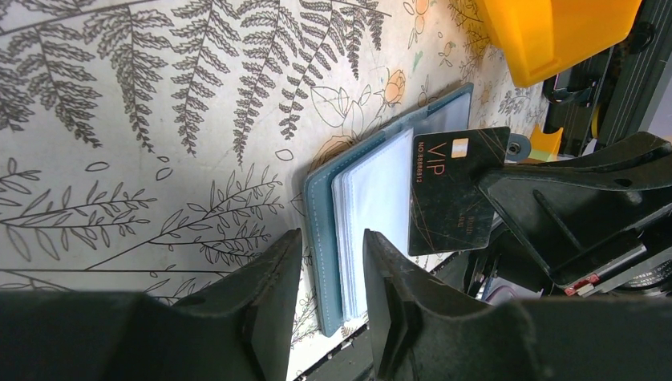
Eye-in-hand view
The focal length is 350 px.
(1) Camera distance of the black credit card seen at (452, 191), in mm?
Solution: 203 millimeters.
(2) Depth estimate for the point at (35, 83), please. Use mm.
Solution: I'd estimate 74 millimeters.
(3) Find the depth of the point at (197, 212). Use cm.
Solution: Maybe 11.2 centimeters.
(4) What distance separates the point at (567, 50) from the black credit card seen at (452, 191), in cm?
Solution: I get 13.0 centimeters.
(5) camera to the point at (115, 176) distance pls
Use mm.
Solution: Around 91 millimeters.
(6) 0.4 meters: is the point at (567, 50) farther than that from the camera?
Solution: No
